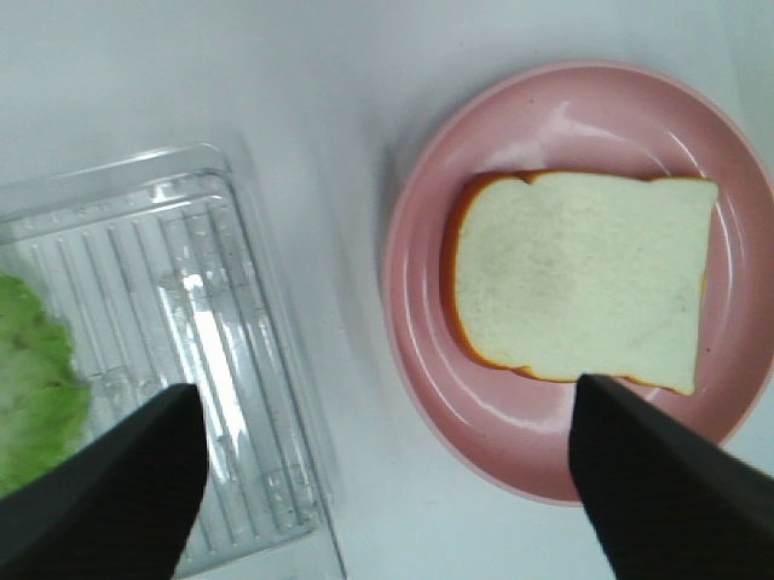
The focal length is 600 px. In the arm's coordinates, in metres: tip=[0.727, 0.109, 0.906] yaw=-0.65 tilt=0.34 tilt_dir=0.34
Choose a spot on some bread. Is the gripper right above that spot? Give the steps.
Bread: pixel (573, 271)
Spot straight below the gripper: (309, 300)
Offset right in the image ≈ 0.123 m
Offset up in the image ≈ 0.017 m
Image right, in the arm's axes = (cos(yaw), sin(yaw)) = (cos(-0.65), sin(-0.65)) = (0.796, -0.605)
Image up, in the arm's axes = (-sin(yaw), cos(yaw)) = (0.605, 0.796)
Move = offset right × image right + offset up × image up = 0.123 × (0.796, -0.605) + 0.017 × (0.605, 0.796) = (0.108, -0.061) m
Goal = tip + move = (0.727, 0.109) + (0.108, -0.061) = (0.835, 0.048) m
Distance to move = √(0.108² + (-0.061)²) = 0.124 m
Lined up (within 0.02 m)? 0.124 ≥ 0.02, so no
